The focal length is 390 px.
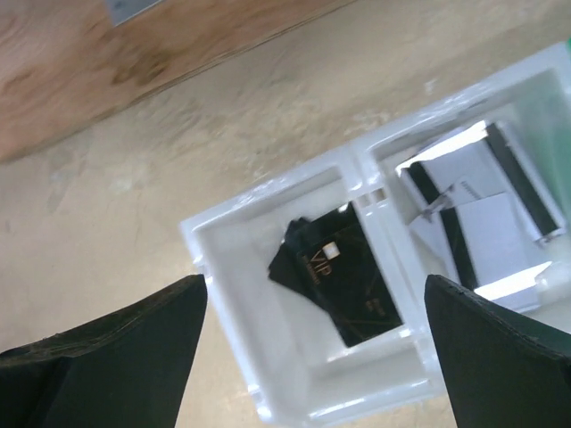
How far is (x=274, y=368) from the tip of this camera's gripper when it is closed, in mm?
146

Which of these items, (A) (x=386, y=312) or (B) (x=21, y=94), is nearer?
(A) (x=386, y=312)

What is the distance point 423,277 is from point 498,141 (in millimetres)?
119

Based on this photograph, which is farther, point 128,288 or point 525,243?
point 128,288

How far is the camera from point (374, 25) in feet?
0.926

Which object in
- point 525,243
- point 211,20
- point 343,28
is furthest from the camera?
point 211,20

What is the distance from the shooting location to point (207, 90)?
32.7 centimetres

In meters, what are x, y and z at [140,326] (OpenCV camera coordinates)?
(-0.034, 0.027, 0.095)

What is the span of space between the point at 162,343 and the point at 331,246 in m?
0.204

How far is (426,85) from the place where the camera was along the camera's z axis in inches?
10.81

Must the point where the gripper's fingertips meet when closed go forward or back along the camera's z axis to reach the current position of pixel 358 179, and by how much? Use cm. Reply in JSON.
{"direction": "forward", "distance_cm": 7.1}

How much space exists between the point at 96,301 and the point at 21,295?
8.9 centimetres

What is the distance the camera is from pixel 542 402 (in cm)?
6.6

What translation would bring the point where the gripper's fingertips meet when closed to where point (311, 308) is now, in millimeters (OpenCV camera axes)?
(11, 48, 167)

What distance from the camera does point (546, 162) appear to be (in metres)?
0.241

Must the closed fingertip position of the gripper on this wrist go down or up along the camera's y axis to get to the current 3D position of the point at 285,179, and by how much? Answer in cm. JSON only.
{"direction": "up", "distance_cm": 4.9}

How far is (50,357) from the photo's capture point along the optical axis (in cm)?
6.8

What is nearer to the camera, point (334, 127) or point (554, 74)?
point (554, 74)

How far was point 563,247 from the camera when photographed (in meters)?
0.251

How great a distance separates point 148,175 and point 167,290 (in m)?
0.250

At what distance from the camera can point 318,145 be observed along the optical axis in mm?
302

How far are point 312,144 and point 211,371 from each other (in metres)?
0.216

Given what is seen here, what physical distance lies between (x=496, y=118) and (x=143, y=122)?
0.929 ft

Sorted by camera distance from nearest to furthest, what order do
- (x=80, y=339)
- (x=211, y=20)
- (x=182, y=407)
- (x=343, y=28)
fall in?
(x=80, y=339) → (x=343, y=28) → (x=211, y=20) → (x=182, y=407)

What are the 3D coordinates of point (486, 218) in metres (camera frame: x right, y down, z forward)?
(0.142, 0.003, 0.260)

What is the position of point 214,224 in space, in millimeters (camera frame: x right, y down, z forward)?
(-46, 7, 262)

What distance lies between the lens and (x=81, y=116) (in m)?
0.356
